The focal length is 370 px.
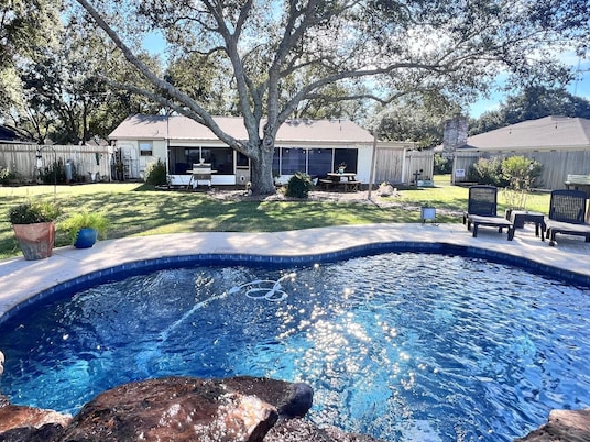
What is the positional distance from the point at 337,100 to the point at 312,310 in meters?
13.0

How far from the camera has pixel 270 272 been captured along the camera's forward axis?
6515 mm

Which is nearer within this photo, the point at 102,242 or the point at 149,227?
the point at 102,242

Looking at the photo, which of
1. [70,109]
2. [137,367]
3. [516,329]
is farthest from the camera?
[70,109]

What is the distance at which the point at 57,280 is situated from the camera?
504 cm

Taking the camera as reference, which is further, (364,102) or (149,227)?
(364,102)

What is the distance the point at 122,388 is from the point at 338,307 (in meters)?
3.30

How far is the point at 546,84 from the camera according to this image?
1389cm

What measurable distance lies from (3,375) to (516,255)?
809cm

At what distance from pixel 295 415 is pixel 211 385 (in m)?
0.81

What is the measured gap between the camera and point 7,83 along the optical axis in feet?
51.0

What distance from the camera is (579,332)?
189 inches

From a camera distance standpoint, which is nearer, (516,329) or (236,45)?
(516,329)

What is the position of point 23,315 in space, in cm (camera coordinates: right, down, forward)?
(-334, 116, 439)

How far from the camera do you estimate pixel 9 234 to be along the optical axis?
750 cm

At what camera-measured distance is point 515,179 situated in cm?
1059

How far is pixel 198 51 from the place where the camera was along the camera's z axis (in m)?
16.2

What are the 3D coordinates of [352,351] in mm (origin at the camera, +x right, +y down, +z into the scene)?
(633, 1448, 4168)

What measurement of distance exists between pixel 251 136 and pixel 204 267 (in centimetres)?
940

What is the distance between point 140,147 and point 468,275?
17.3 meters

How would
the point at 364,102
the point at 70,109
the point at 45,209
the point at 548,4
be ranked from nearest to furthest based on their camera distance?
the point at 45,209 < the point at 548,4 < the point at 70,109 < the point at 364,102

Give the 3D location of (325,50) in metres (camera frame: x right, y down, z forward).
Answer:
(1.28, -7.42, 15.93)

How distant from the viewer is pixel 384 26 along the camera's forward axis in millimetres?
13939
